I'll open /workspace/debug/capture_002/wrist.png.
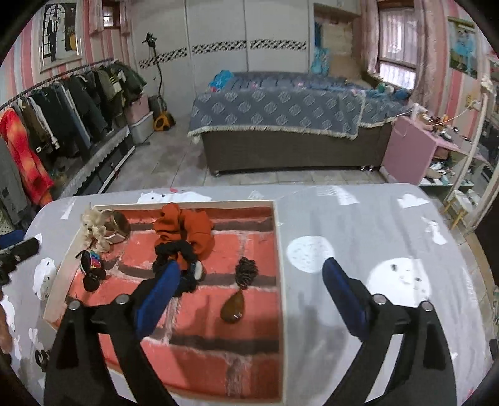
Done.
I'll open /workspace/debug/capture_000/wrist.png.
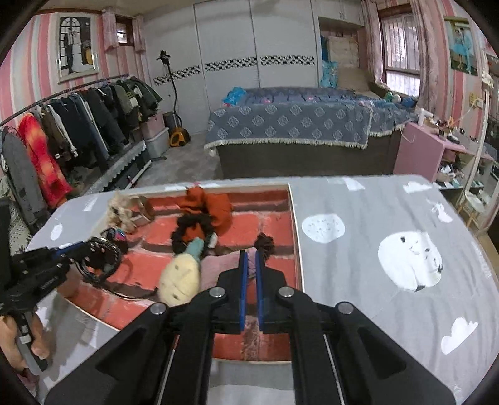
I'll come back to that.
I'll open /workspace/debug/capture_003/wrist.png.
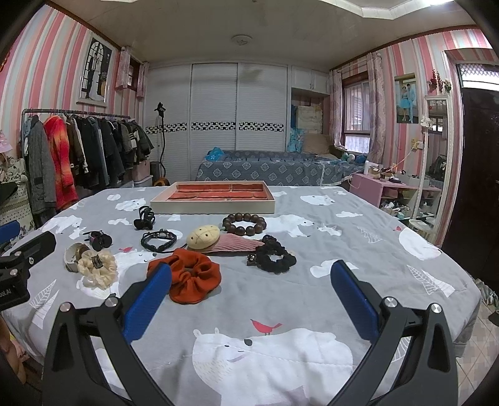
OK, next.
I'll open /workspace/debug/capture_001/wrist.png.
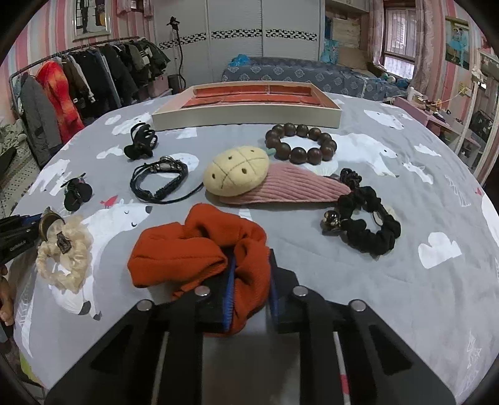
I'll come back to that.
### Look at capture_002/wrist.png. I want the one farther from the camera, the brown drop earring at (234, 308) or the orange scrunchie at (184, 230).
The orange scrunchie, by depth.

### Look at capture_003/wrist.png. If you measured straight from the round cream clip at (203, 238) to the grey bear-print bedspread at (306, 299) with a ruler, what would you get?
181 millimeters

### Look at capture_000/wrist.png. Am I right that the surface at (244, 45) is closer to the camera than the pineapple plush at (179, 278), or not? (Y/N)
N

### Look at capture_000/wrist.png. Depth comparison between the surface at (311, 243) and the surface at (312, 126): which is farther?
My answer is the surface at (312, 126).

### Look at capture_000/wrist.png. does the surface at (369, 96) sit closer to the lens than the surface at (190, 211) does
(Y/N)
N

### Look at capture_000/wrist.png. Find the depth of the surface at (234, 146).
Roughly 1433 millimeters from the viewpoint.

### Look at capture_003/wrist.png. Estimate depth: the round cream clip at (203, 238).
Maybe 298 millimeters.

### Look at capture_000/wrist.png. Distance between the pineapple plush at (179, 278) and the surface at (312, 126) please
It's about 1422 millimeters.

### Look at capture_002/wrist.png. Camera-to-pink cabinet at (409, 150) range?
The pink cabinet at (409, 150) sits about 1116 millimeters away.

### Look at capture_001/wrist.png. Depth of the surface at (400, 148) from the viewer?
It's 244 millimeters away.

